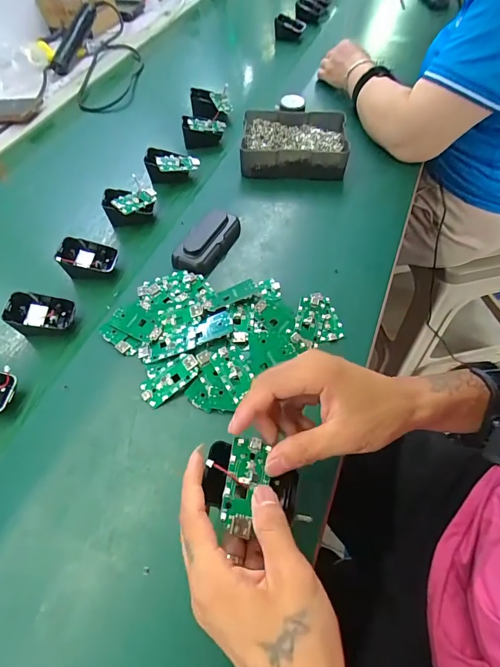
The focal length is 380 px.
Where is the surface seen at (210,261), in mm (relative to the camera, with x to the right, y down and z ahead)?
(-50, -91, 476)

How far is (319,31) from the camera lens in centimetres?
100.5

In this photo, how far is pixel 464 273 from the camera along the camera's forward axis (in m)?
0.814

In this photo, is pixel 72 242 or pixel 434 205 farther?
pixel 434 205

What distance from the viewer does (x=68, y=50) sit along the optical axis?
91.1cm

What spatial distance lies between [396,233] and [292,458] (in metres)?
0.368

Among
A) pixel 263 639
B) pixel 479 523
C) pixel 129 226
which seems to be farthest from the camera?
pixel 129 226

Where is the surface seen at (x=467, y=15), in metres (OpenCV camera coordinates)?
(0.292, -0.427, 0.509)

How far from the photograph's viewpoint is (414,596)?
0.452 metres

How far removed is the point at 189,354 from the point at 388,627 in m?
0.389

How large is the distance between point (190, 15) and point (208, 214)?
97.1 centimetres

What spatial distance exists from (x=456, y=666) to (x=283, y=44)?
1.174 m

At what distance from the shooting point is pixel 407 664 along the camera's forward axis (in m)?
0.419

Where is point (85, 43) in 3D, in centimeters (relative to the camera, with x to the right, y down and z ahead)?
(-40.1, -70.7, 90.8)

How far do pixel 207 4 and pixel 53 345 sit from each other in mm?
1228

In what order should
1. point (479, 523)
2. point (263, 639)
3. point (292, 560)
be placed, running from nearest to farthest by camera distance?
point (263, 639)
point (292, 560)
point (479, 523)

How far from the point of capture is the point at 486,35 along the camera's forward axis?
493mm

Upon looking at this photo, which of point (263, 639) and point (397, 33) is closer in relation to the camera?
point (263, 639)

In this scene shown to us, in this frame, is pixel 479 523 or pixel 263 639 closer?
pixel 263 639

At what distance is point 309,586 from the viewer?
21.3 cm

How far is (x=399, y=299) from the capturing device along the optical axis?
135.0cm

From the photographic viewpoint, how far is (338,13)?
1.054 meters

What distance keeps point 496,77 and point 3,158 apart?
33.33 inches
